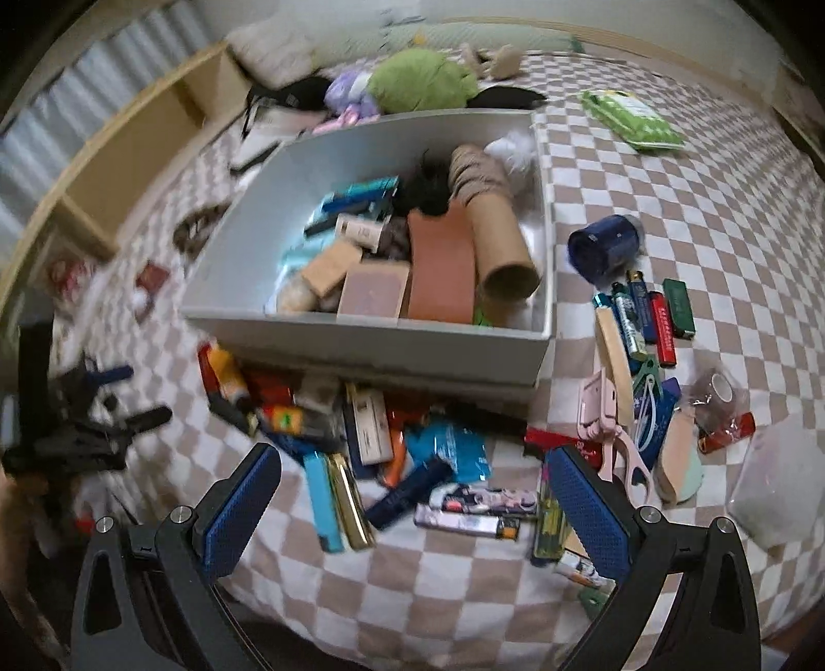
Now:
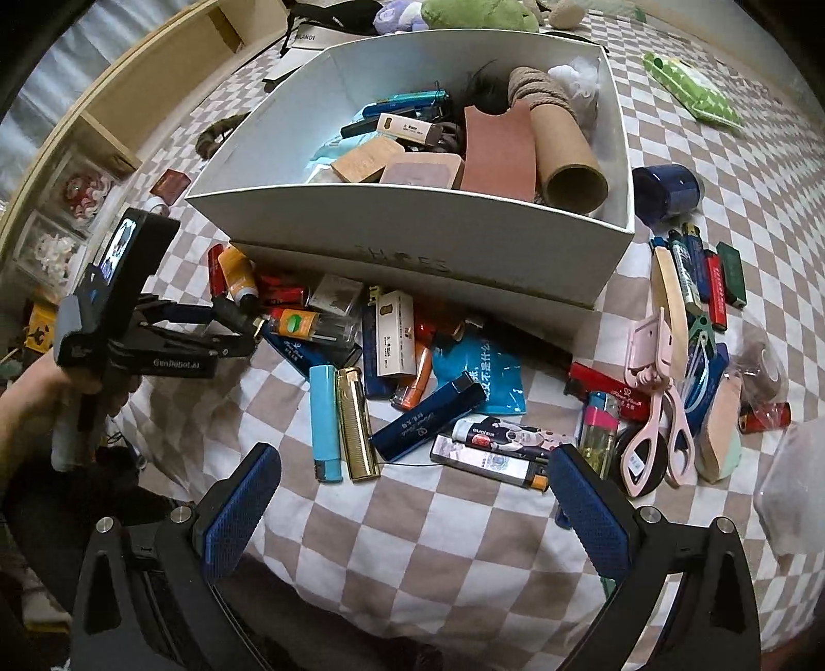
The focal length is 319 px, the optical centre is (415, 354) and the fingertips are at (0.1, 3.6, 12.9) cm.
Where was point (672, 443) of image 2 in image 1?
[628, 480]
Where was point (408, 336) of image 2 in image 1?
[383, 427]
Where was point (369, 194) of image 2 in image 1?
[333, 325]
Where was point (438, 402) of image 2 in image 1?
[414, 479]
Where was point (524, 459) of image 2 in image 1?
[493, 516]
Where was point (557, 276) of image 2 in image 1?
[499, 370]
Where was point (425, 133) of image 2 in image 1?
[377, 240]
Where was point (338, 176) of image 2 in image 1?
[307, 285]
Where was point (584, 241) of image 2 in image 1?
[513, 347]
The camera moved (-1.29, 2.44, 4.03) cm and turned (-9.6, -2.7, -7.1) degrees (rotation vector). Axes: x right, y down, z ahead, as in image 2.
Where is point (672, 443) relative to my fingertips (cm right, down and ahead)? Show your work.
Match in image 1: (628, 480)
Lens distortion: too large to triangulate
Estimated depth ≈ 15.8 cm
Right of the camera ≈ 17.4 cm
Down from the camera ≈ 6.0 cm
From the fingertips = (right, down, depth) - fingertips = (17.4, 6.0, 15.8) - (0.1, 3.6, 12.9) = (17.3, 2.4, 2.9) cm
Would the fingertips close on that exact spot? no
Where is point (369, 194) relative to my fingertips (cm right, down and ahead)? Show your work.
Match in image 1: (333, 325)
Lens distortion: too large to triangulate
Estimated depth ≈ 13.8 cm
Right of the camera ≈ -2.2 cm
Down from the camera ≈ -7.7 cm
From the fingertips = (right, down, depth) - fingertips = (-2.2, -7.7, 13.8) - (0.1, 3.6, 12.9) = (-2.3, -11.3, 0.9) cm
Would the fingertips close on that exact spot? no
